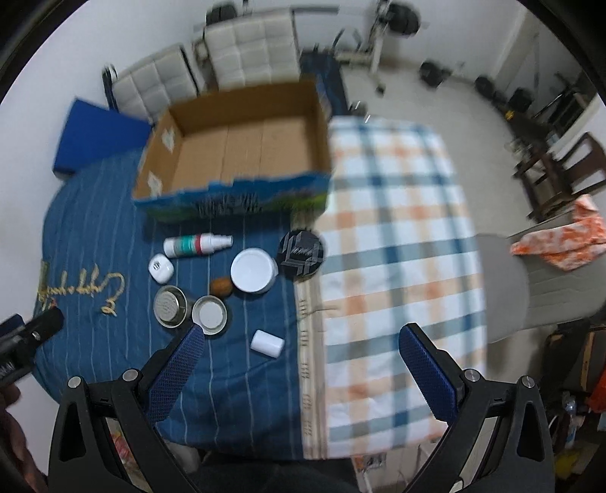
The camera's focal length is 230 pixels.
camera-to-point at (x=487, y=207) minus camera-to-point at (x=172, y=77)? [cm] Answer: Roughly 54.1 centimetres.
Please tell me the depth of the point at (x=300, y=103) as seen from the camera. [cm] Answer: Roughly 42.2 centimetres.
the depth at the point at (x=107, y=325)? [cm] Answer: Roughly 36.2 centimetres.
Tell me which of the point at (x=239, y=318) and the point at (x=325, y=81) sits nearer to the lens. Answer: The point at (x=239, y=318).
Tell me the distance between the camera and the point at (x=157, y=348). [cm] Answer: Roughly 35.1 centimetres.
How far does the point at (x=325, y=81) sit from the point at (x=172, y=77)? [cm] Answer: Roughly 104.5 centimetres.
